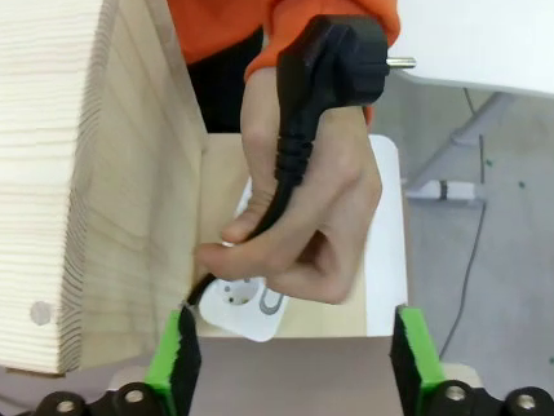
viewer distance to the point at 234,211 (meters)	0.443
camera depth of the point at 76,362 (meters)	0.148
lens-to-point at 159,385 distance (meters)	0.101
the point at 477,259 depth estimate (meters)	1.385
